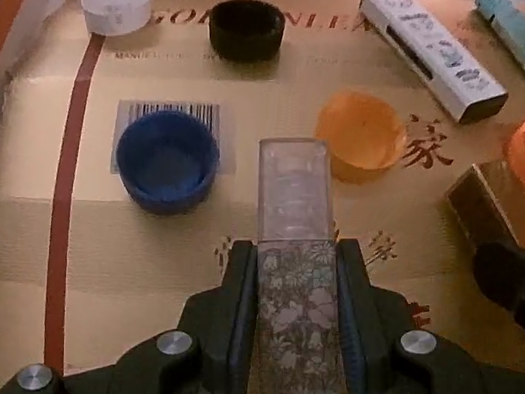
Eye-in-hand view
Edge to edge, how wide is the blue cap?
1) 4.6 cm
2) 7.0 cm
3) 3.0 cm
3
